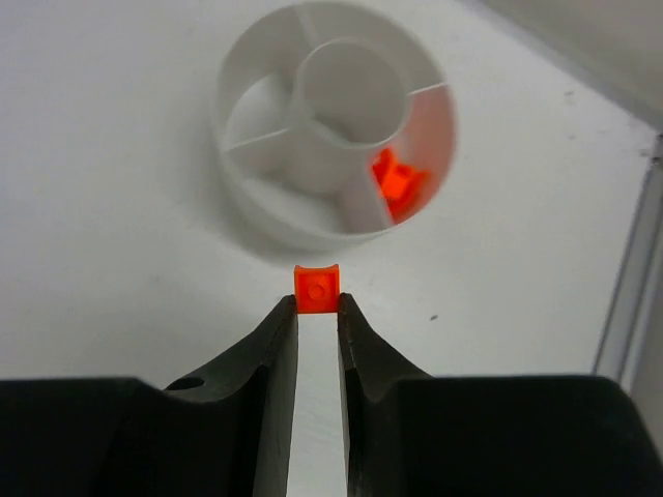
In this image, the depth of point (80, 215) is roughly 287 millimeters.
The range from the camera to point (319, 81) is 248 millimeters.
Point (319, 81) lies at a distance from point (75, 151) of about 185 millimeters.
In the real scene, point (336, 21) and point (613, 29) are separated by 309 millimeters, point to point.
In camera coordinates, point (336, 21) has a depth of 253 millimeters.
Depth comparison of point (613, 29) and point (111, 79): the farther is point (613, 29).
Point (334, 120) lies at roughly 292 millimeters from the camera.
